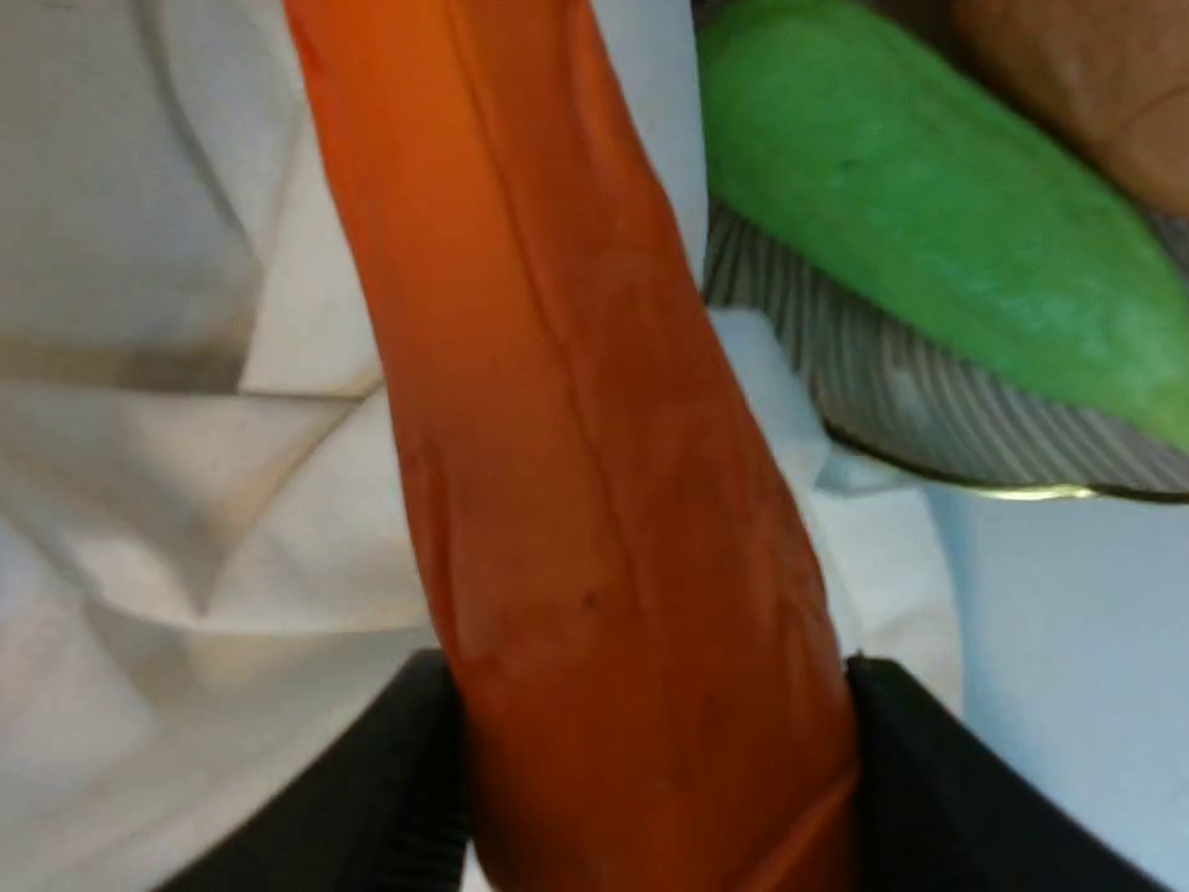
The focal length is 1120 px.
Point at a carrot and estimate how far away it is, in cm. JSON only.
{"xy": [576, 435], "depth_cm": 9.6}
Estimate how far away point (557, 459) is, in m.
0.096
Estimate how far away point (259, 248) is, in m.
0.249
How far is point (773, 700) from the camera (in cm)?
9.6
